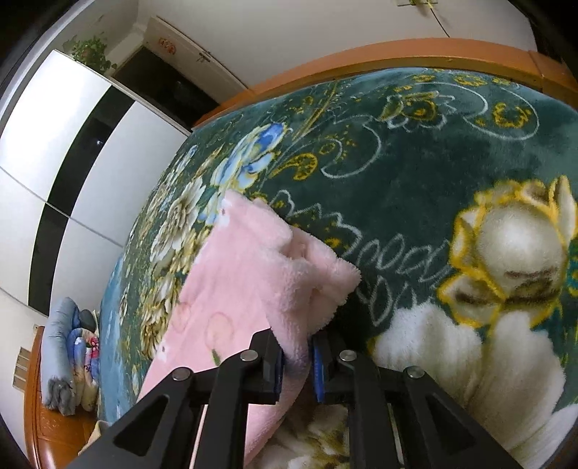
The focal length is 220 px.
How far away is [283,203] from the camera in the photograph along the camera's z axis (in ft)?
0.698

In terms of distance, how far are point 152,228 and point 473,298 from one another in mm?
806

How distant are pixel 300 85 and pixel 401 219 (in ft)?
1.347

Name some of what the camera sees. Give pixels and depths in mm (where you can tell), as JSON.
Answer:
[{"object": "floral blanket", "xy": [415, 162], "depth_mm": 133}, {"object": "pink garment", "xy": [253, 289]}]

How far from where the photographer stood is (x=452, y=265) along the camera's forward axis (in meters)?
0.099

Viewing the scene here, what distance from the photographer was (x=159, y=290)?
0.376 m

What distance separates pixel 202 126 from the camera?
944 millimetres

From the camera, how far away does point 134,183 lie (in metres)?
1.325

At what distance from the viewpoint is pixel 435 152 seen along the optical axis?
0.409 ft

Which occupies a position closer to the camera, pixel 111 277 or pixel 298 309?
pixel 298 309

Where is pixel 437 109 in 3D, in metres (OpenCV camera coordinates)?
(0.126, -0.127, 0.132)

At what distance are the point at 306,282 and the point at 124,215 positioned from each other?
6.135 feet

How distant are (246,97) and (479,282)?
0.740 meters

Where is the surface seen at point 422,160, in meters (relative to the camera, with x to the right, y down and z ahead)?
(0.093, -0.068, 0.130)

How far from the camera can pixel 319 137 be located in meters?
0.220

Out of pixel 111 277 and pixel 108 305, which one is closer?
pixel 108 305

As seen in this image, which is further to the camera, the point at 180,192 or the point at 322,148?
the point at 180,192

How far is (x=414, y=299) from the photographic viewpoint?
106 millimetres
